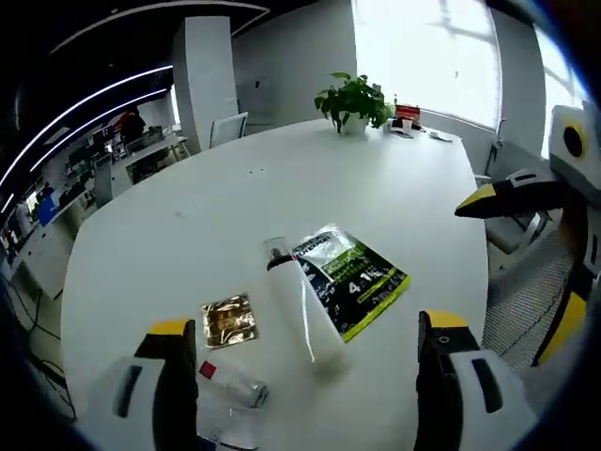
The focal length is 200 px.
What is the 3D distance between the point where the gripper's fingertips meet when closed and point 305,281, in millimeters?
74

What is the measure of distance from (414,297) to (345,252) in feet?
0.377

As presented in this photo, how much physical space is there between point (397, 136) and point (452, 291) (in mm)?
962

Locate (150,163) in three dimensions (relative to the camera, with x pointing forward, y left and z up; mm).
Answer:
(2324, 2442, 976)

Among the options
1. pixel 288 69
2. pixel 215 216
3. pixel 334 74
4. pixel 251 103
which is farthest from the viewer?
pixel 251 103

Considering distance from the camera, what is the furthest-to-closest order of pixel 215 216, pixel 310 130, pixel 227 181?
1. pixel 310 130
2. pixel 227 181
3. pixel 215 216

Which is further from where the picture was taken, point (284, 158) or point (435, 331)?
point (284, 158)

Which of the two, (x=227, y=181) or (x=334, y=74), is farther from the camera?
(x=334, y=74)

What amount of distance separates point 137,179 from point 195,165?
2797mm

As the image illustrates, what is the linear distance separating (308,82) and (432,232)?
2817mm

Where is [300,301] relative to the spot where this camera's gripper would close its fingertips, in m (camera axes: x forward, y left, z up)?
(0.053, 0.001, -0.022)

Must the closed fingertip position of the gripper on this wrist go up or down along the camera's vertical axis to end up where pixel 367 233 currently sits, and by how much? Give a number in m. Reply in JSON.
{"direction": "up", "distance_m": 0.036}

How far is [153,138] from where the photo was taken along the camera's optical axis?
2.472 metres

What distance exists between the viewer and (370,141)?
31.39 inches

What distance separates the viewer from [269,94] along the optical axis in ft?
8.852

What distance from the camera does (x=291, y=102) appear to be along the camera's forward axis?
8.499 ft

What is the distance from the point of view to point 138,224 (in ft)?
1.251

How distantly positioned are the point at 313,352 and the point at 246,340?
8.3cm

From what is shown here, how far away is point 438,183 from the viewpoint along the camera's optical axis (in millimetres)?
446

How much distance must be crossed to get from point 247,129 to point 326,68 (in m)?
1.959

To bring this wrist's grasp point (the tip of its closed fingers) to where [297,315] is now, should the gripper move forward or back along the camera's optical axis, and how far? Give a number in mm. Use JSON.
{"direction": "forward", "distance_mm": 43}

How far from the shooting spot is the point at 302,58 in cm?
206.9

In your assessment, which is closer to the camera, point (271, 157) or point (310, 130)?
point (271, 157)

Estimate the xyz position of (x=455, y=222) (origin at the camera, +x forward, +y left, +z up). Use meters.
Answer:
(0.309, -0.300, 0.005)

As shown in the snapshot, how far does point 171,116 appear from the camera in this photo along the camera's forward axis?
4.208 metres

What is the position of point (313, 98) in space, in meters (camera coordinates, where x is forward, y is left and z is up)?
(2.373, -0.119, 1.772)

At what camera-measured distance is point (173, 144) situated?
175.5 centimetres
